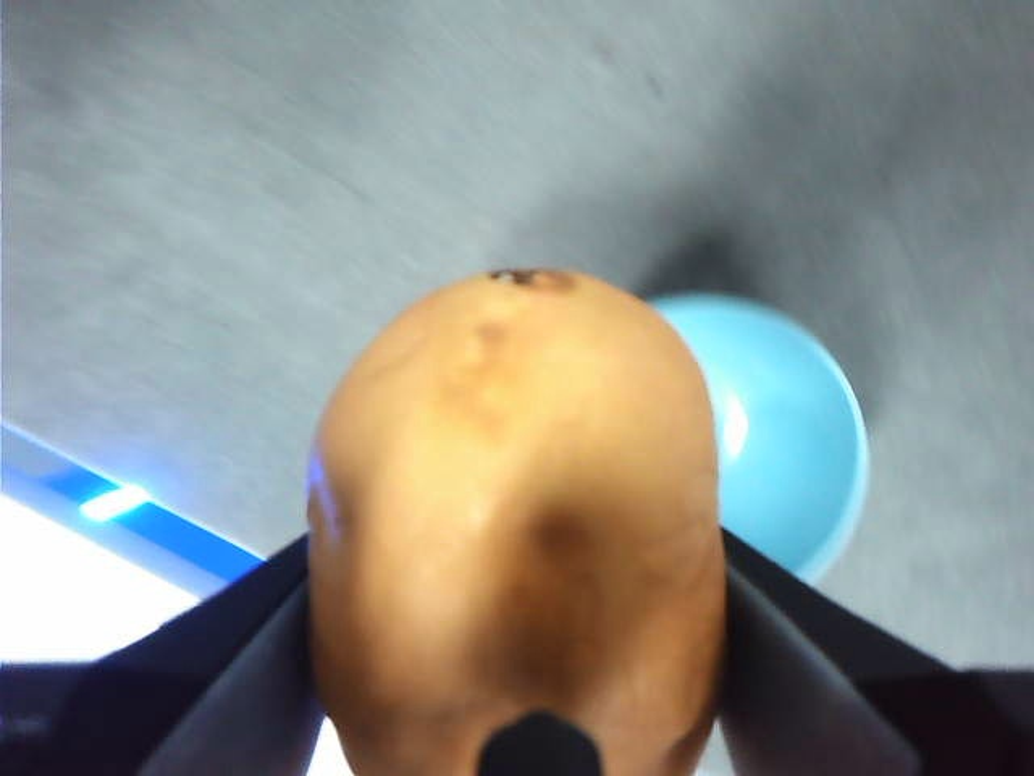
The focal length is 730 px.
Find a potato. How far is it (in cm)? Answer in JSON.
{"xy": [517, 518], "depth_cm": 7.7}
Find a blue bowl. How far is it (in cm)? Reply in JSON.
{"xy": [784, 427], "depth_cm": 29.2}
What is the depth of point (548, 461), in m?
0.078
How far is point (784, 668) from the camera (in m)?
0.092
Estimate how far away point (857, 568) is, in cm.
32.6
